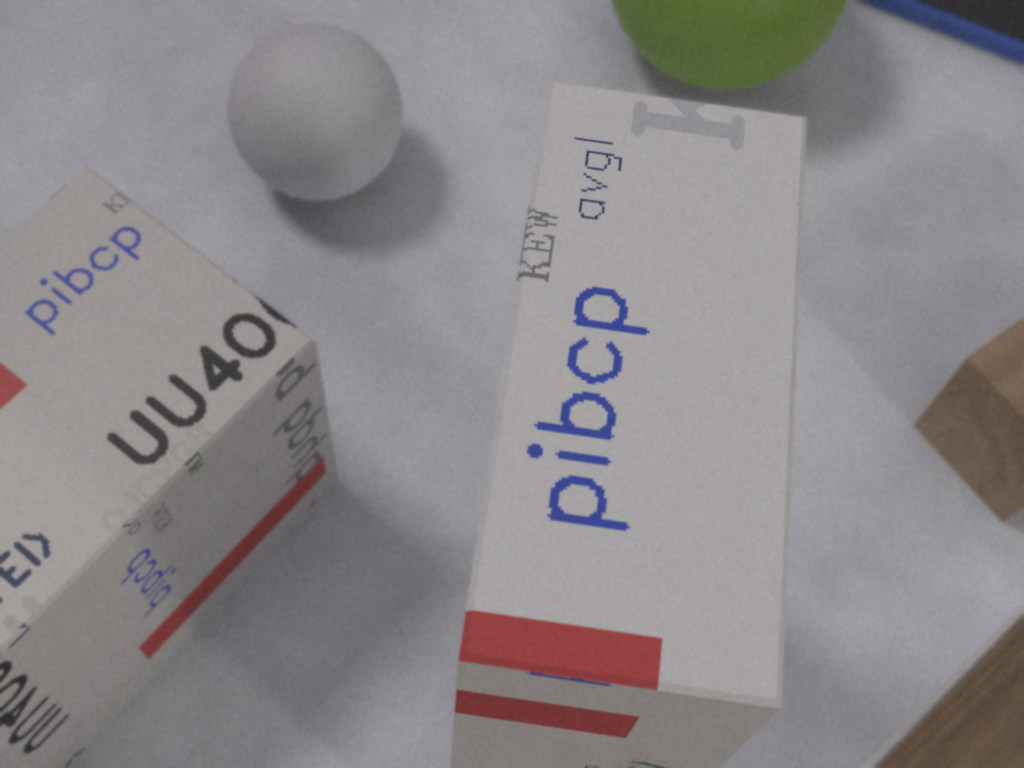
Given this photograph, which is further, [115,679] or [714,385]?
[115,679]

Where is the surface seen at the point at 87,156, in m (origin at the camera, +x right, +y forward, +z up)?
(-0.123, 0.382, 0.066)

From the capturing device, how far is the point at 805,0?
0.358 metres

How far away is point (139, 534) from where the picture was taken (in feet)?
0.850

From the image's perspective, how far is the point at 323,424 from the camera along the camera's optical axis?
30.7 cm

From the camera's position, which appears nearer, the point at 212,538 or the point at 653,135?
the point at 653,135

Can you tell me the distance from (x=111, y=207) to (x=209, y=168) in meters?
0.101

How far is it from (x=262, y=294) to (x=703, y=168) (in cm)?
20.8

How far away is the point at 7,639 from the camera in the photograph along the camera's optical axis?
0.241 metres

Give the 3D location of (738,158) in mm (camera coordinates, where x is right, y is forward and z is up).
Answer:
(31, 180, 31)

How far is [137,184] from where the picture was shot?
37.8 centimetres

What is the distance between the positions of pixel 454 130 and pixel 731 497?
255 mm

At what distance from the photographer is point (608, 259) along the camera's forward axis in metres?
0.172

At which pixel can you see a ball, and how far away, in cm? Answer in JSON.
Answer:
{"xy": [315, 111], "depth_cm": 34.0}

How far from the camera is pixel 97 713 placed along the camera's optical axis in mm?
300

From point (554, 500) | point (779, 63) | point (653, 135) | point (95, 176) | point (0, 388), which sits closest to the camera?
point (554, 500)

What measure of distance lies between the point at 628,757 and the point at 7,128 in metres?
0.289

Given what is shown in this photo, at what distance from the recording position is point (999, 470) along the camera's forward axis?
0.335 metres
